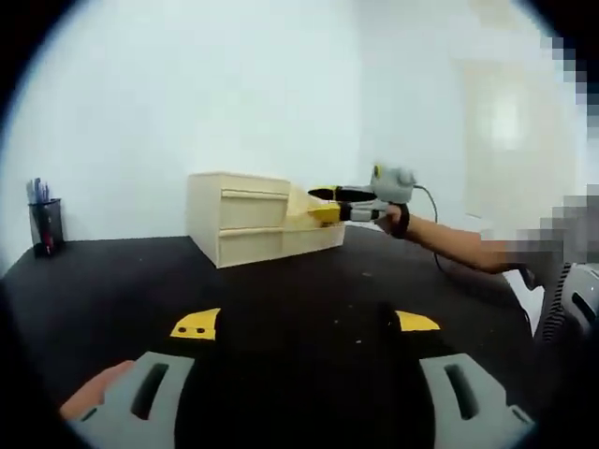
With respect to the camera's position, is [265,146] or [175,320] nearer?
[175,320]

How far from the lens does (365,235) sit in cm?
72.4

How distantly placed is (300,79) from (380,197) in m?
0.526

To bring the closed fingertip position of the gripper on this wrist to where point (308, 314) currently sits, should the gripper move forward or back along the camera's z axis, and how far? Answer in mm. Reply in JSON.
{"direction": "forward", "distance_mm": 76}

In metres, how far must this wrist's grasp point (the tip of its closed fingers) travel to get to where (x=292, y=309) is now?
0.097

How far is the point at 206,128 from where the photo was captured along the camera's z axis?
397mm

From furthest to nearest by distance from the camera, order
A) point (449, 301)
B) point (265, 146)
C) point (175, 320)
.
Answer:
1. point (265, 146)
2. point (449, 301)
3. point (175, 320)

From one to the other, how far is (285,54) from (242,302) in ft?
2.323

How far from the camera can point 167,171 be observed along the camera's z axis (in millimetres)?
357

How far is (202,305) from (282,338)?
95 mm

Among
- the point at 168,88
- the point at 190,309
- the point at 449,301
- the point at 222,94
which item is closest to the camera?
the point at 190,309

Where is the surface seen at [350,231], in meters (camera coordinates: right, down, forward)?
(0.186, 0.027, 0.771)

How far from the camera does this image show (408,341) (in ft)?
0.244

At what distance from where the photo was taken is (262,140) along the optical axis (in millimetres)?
517

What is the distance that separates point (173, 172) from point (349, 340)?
0.458m

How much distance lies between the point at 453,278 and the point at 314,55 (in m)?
0.848

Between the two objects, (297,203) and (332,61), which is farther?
(332,61)

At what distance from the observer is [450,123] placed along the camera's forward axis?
1.890 ft

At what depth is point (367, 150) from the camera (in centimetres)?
85.3

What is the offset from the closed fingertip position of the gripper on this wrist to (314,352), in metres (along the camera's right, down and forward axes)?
(0.012, 0.057, 0.018)

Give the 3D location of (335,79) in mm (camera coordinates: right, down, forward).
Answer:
(135, -612, 661)

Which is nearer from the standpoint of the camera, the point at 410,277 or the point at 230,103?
the point at 410,277

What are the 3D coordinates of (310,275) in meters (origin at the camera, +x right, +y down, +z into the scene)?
(0.011, 0.082, 0.312)

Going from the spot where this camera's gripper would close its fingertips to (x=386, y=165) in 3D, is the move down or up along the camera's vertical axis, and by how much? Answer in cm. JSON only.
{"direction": "up", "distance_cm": 15.2}

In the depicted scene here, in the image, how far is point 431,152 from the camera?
0.656 metres

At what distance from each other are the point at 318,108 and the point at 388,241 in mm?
545

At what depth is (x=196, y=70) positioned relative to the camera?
1.052 feet
